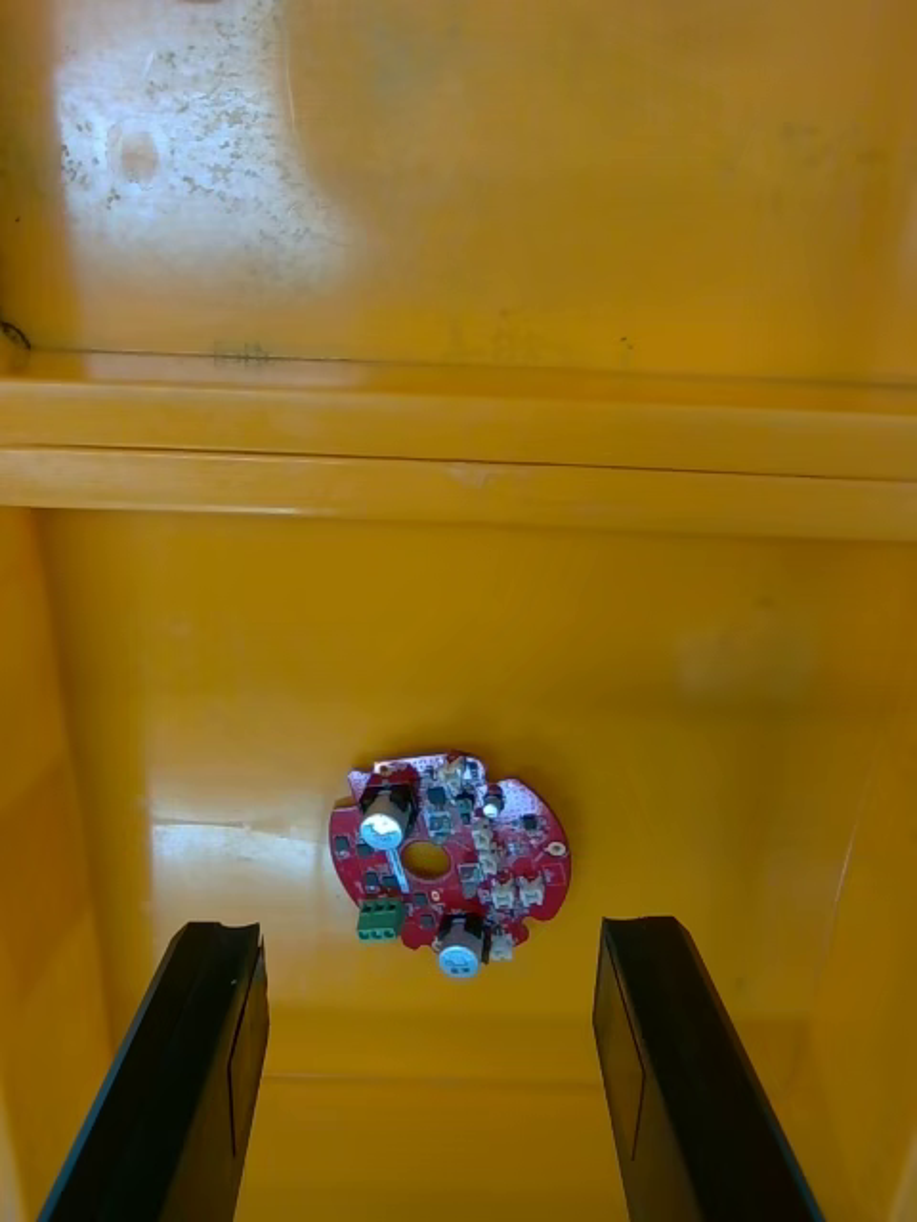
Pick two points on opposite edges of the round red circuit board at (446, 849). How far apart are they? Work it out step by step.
Actual size ≈ 8.8 cm
Edges: (354, 772), (529, 918)
Size in the image = √((529 - 354)² + (918 - 772)²) = 228 px
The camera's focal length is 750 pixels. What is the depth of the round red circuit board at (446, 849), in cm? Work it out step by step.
Distance = focal length × actual size / size in the image = 750 × 8.8 / 228 = 28.9 cm
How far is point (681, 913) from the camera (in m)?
0.303
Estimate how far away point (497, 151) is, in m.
0.215
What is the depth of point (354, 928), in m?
0.308
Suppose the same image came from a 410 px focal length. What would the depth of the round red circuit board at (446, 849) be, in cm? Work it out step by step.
Distance = focal length × actual size / size in the image = 410 × 8.8 / 228 = 15.8 cm
